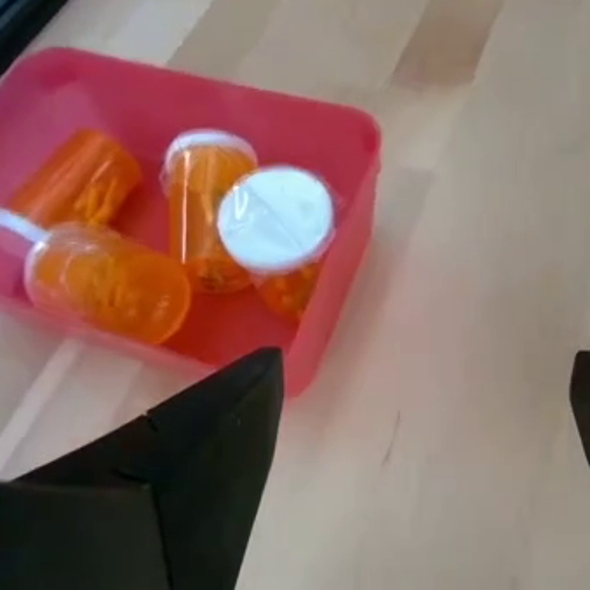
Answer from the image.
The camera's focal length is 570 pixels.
From the image, the width of the white cap at pixel (277, 206) is estimated at 4.5 centimetres.
The depth at the orange bottle at pixel (211, 157) is 26.2 centimetres.
The depth of the white cap at pixel (277, 206) is 22.1 centimetres.
